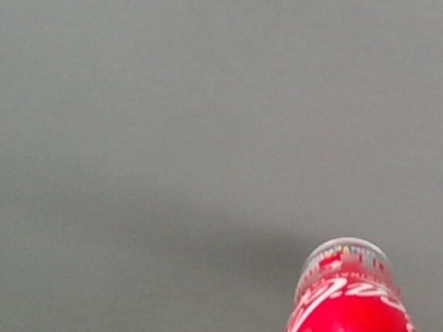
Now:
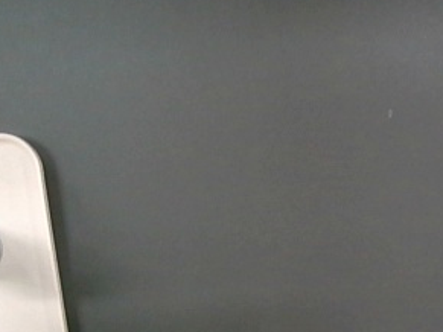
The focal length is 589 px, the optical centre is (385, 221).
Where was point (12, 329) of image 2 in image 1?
out of view
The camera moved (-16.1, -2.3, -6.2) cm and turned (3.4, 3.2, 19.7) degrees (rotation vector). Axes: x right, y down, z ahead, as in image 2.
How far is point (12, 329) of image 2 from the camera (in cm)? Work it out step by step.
In image 1: out of view, so can't triangulate
Depth: about 58.3 cm
